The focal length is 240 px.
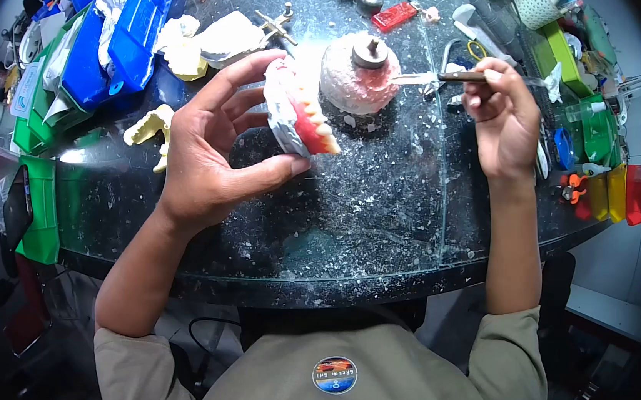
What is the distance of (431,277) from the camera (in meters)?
0.24

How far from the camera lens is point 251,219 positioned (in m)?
0.22

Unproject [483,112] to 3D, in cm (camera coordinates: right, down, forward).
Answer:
(16.9, -8.9, 18.9)

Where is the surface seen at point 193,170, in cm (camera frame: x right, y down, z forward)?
(-7.8, -1.8, 13.0)

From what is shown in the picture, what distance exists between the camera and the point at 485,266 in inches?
9.79

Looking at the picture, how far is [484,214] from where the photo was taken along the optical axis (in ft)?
0.80

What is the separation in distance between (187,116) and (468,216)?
0.29 m

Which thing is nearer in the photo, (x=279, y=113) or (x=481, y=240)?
(x=279, y=113)

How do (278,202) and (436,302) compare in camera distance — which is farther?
(436,302)

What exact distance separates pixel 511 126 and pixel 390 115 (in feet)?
0.41

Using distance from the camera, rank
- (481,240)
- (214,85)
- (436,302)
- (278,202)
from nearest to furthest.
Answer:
(214,85), (278,202), (481,240), (436,302)

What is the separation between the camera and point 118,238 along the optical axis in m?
0.21

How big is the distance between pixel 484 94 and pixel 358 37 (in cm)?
13.9

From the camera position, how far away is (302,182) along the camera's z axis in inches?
8.77

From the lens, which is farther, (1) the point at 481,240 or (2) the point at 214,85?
(1) the point at 481,240

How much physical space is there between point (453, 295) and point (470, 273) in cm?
102.2

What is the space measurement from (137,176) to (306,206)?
19.5 cm

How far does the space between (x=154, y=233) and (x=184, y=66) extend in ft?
0.56

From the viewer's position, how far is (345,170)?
0.23m

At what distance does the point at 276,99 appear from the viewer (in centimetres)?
12.7

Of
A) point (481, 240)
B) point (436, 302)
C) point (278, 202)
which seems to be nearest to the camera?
point (278, 202)

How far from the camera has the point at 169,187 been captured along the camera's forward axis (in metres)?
0.14

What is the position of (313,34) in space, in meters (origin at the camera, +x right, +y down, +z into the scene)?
(-0.007, -0.185, 0.218)
